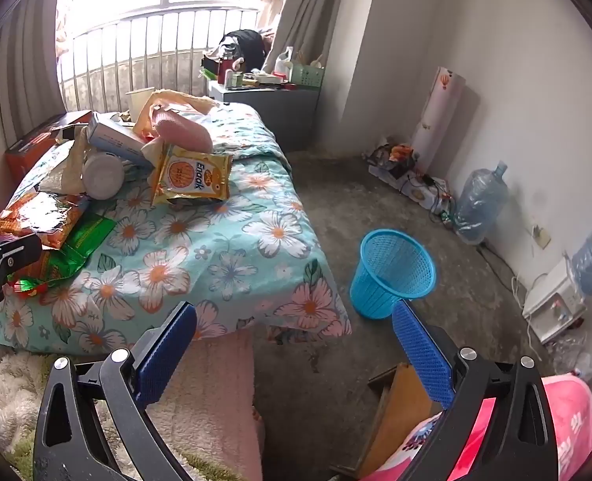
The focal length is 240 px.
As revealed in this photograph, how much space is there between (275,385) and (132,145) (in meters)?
0.63

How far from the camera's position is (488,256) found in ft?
3.55

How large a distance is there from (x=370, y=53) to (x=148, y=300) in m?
1.46

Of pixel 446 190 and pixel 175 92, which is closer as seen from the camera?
pixel 175 92

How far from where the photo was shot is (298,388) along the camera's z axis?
0.58 m

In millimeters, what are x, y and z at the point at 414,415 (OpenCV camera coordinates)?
(261, 386, 381)

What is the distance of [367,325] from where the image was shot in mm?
735

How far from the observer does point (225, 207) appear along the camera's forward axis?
28.8 centimetres

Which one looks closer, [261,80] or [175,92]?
[175,92]

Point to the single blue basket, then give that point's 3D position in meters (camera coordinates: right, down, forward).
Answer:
(392, 274), at (0.344, 0.121, 0.811)

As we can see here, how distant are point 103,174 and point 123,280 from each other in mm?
154

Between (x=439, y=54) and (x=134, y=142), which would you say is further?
(x=439, y=54)

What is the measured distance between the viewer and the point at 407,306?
0.09 m

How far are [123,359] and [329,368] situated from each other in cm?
67.5

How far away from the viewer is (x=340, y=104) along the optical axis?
1.24 metres

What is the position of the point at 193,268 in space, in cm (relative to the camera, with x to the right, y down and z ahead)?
(-9.9, 2.8, 21.8)

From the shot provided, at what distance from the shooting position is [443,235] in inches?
44.45

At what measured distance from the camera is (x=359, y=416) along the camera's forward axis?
0.53 m
